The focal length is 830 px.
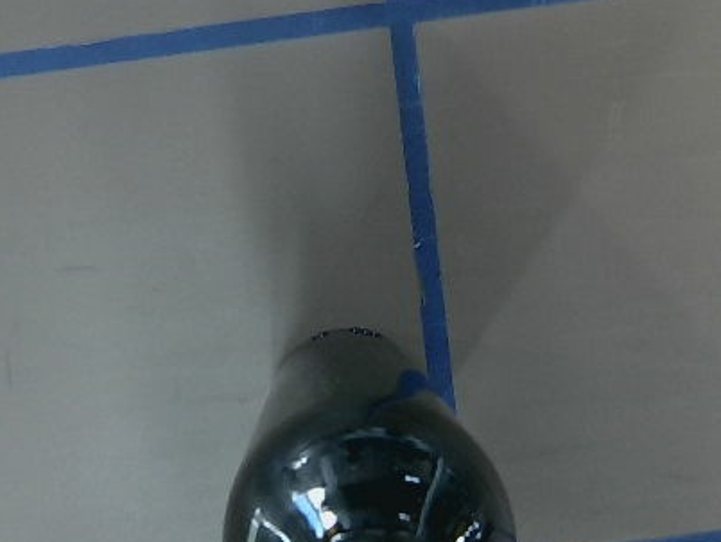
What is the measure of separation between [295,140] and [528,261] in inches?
4.32

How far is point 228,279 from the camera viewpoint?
13.66 inches

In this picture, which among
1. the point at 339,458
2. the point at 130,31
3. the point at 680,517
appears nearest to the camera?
the point at 339,458

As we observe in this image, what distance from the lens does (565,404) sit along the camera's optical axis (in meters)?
0.36

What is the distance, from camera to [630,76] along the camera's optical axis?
13.81 inches

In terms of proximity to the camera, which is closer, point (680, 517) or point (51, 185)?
point (51, 185)

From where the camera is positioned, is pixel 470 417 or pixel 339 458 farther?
pixel 470 417

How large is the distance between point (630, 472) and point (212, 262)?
0.20m

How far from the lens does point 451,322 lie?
1.162 feet

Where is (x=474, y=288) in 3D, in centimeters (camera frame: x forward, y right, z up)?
(35.4, 4.8, -0.7)

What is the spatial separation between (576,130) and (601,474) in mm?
147

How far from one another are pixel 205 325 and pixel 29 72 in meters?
0.13

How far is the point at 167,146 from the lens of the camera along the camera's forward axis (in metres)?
0.34

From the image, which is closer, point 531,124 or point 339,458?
point 339,458

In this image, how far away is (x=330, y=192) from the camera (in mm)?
347

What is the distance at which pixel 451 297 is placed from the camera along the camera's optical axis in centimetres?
35.3

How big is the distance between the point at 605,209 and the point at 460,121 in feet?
0.23

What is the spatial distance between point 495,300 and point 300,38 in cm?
13.5

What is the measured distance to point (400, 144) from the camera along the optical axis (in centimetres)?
34.7

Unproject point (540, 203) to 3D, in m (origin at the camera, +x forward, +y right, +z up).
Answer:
(0.353, 0.075, 0.028)

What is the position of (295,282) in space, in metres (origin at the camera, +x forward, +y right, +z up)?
(0.349, -0.028, -0.005)

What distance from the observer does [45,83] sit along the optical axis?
0.34 metres

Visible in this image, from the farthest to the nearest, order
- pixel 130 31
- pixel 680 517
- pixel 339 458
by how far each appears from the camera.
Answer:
pixel 680 517 > pixel 130 31 > pixel 339 458
